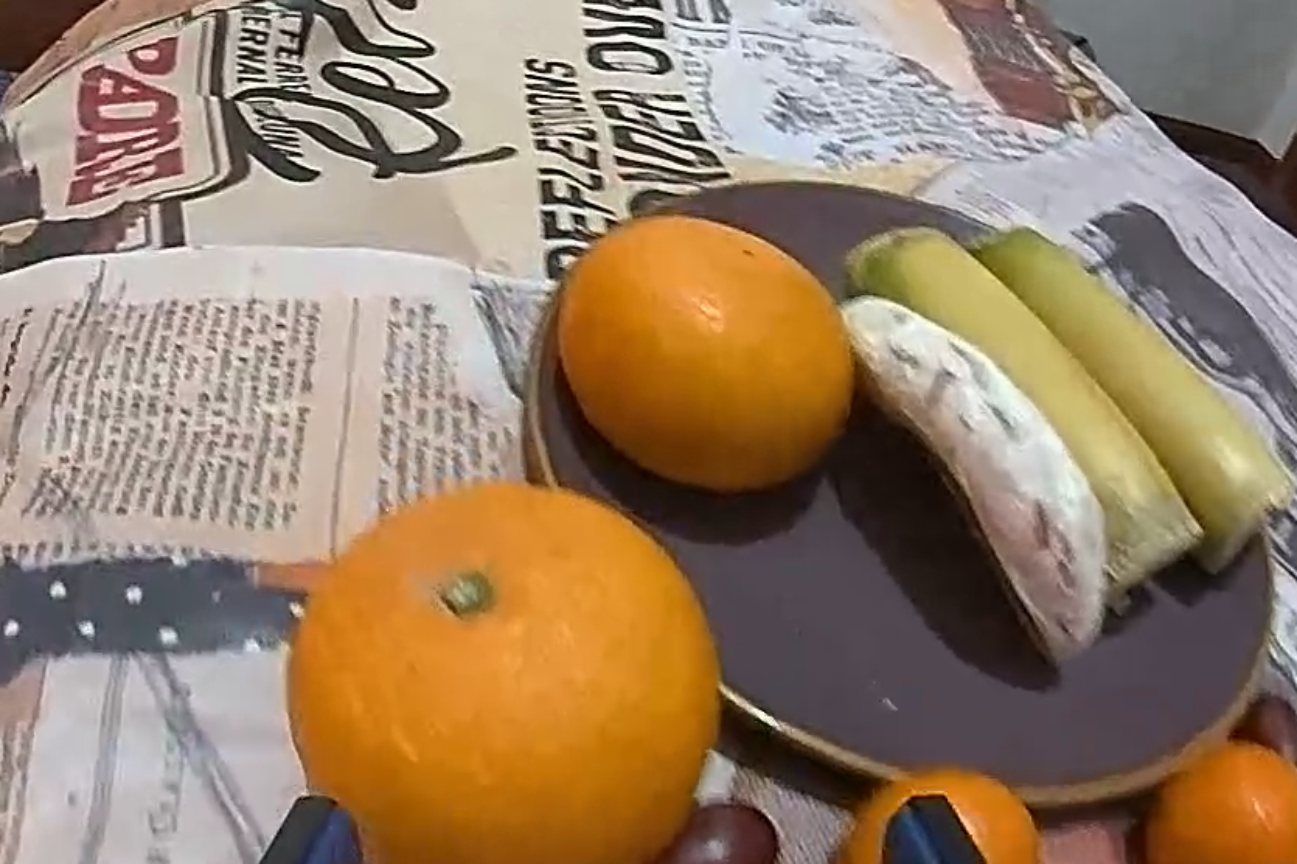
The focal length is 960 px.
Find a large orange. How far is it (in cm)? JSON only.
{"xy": [505, 695], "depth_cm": 12.1}
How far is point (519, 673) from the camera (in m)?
0.123
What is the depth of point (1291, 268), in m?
0.360
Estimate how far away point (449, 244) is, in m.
0.246
